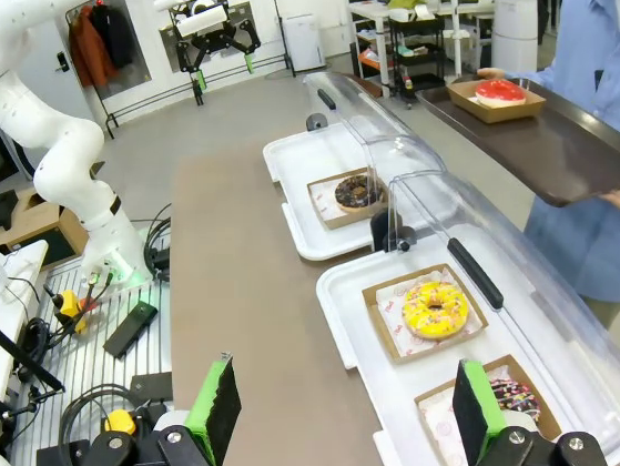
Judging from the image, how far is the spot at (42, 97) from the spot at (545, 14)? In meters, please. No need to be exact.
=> 5.60 m.
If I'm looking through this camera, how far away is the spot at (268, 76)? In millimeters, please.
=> 4035 mm.
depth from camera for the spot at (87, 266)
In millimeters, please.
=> 938 mm.
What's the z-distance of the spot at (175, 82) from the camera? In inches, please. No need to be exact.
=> 154 in.
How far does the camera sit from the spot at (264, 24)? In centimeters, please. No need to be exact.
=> 381 cm.
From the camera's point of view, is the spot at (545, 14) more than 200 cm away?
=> Yes.
